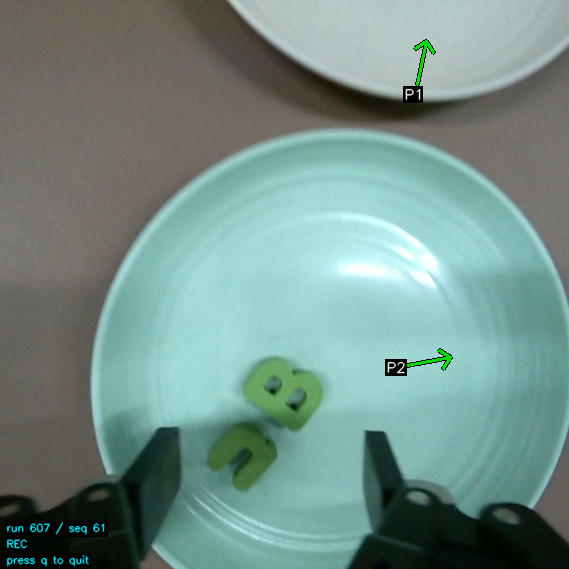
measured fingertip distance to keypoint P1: 18.7 centimetres
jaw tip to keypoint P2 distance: 9.5 centimetres
